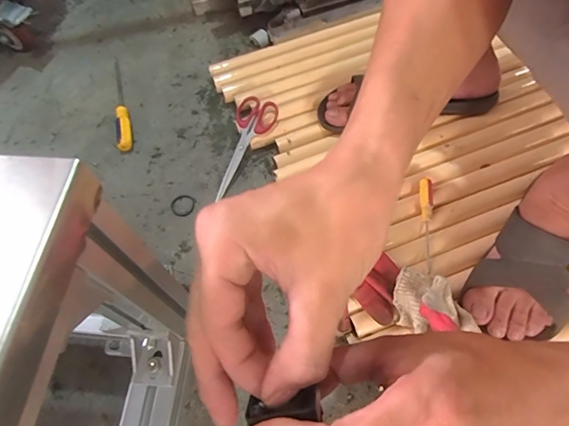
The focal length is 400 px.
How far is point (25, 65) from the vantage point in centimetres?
73.9

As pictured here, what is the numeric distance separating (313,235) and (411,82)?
0.108 m

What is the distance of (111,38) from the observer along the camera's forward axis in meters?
0.772

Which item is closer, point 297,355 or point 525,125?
point 297,355

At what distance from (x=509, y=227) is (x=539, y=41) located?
19.1 cm

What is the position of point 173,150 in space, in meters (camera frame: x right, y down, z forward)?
(-0.177, -0.099, 0.633)

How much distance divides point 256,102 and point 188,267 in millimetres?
275

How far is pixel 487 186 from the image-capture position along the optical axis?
0.522 meters

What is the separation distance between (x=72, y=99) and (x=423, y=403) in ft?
2.439

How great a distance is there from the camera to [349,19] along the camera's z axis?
73.0 cm

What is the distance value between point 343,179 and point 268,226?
4.1 cm

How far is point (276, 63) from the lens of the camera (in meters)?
0.682

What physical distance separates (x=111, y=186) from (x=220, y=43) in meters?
0.350

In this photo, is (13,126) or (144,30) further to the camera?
(144,30)

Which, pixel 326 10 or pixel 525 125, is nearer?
pixel 525 125

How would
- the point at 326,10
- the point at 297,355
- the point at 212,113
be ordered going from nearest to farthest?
the point at 297,355 < the point at 212,113 < the point at 326,10

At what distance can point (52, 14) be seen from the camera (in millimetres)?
807

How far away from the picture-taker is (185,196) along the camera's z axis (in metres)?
0.591

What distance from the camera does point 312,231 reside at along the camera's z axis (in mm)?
168

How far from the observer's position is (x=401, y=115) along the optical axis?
0.665 feet

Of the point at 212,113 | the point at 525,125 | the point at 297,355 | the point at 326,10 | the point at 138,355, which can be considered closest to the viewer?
the point at 297,355

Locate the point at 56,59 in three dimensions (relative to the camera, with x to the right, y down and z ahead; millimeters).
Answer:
(-428, -289, 743)

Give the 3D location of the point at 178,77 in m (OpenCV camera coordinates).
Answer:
(-0.192, -0.245, 0.715)
